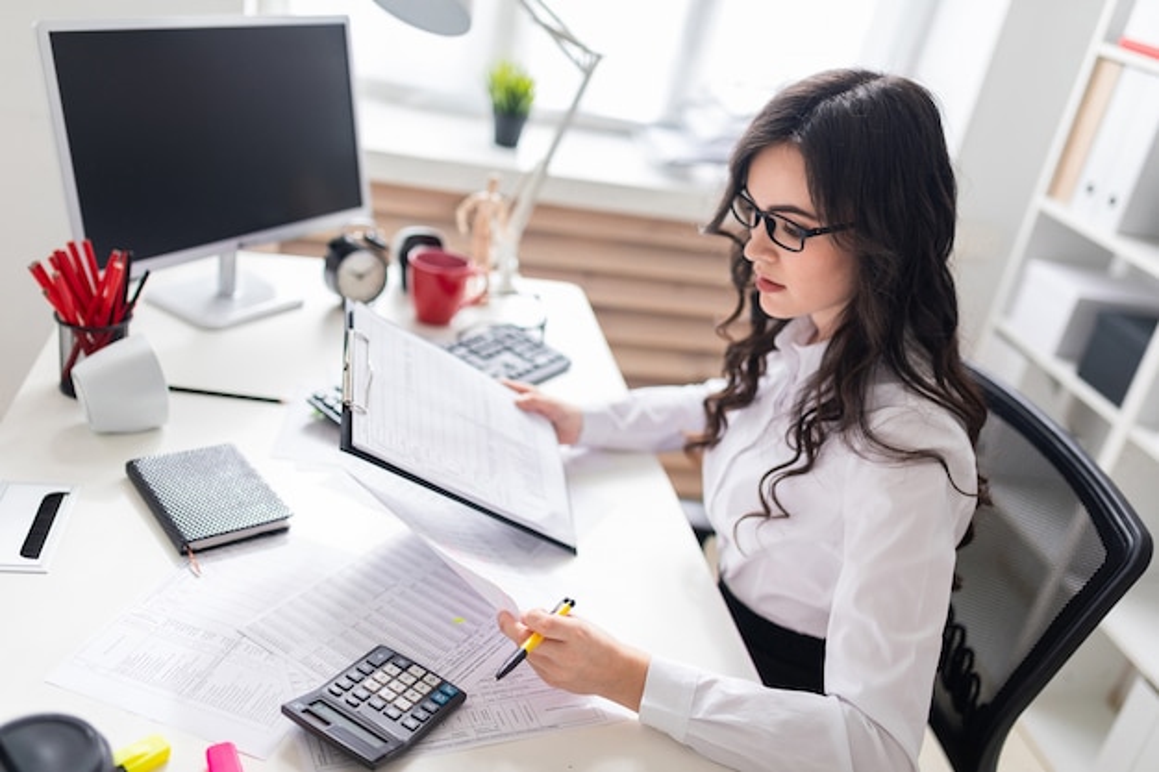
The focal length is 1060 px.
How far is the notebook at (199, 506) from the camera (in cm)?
113.9
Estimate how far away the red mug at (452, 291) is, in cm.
164.7
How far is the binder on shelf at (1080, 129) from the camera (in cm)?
207.8
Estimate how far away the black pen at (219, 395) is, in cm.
136.2
